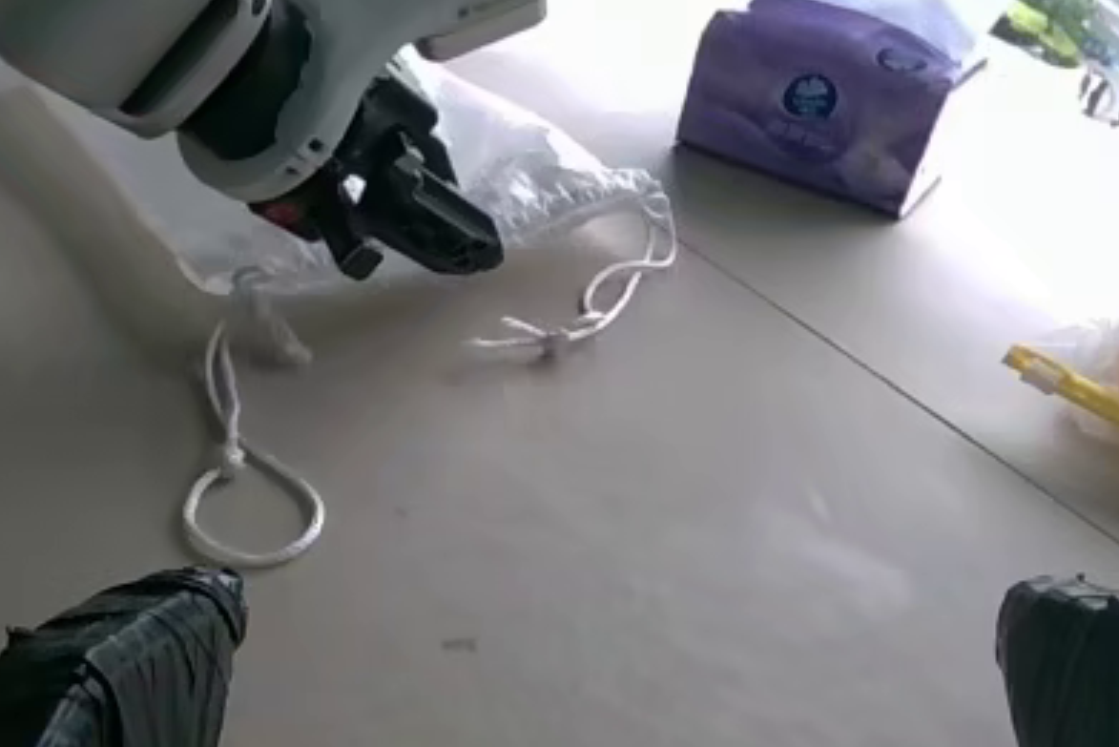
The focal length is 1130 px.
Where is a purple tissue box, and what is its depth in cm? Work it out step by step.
Pixel: (811, 93)
Edges: (699, 52), (939, 137)
Span in the image = √((939 - 699)² + (137 - 52)²) = 255 px
Actual span ≈ 11.7 cm
Depth = focal length × actual span / span in the image = 1130 × 11.7 / 255 = 51.8 cm
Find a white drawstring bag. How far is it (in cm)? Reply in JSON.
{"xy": [247, 281], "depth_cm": 38.0}
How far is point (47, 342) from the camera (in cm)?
35.3
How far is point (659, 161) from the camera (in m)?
0.537
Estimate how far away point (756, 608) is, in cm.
30.3
